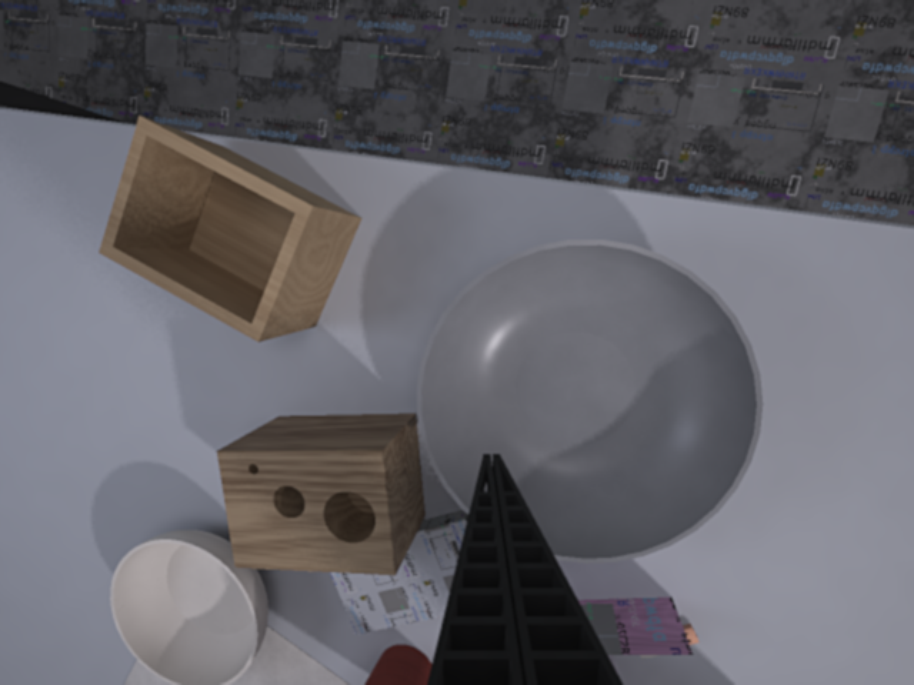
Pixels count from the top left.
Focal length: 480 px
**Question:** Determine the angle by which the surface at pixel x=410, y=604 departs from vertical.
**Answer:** 90 degrees.

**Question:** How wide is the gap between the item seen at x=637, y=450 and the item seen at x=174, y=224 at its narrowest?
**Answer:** 8.6 cm.

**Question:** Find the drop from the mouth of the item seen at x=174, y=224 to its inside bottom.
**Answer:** 6.3 cm.

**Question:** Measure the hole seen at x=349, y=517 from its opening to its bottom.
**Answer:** 3.5 cm.

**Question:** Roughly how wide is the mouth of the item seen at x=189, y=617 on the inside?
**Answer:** 12.1 cm.

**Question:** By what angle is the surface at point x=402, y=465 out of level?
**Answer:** 90 degrees.

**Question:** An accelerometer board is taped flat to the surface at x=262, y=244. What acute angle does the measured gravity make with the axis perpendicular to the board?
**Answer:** 0 degrees.

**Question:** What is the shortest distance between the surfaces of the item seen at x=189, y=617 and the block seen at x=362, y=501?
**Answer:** 3.6 cm.

